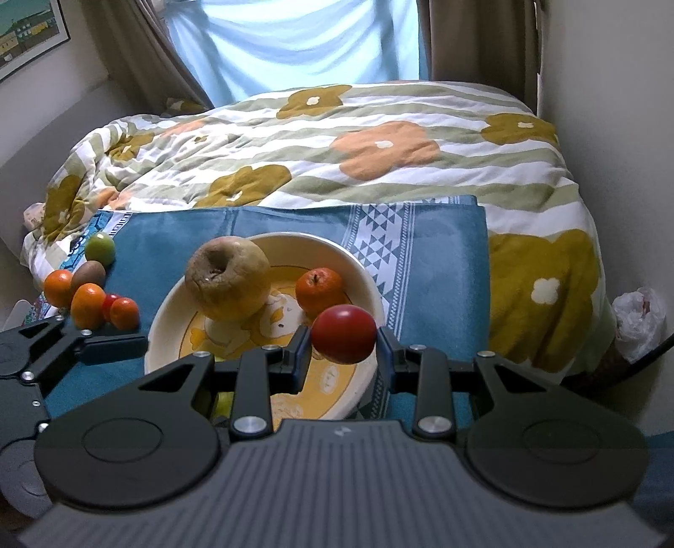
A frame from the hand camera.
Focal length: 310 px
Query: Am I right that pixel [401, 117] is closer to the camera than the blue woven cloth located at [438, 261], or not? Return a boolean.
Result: False
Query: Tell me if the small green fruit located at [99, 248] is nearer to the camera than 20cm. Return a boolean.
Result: False
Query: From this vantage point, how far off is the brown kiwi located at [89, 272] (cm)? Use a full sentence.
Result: The distance from the camera to the brown kiwi located at [89, 272] is 32.3cm.
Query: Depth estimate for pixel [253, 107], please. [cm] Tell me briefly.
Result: The distance between the lens and pixel [253, 107] is 118.7cm.
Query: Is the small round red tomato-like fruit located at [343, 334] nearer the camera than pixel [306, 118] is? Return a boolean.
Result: True
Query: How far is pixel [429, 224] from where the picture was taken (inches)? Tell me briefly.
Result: Pixel [429, 224] lies at roughly 12.1in from the camera.
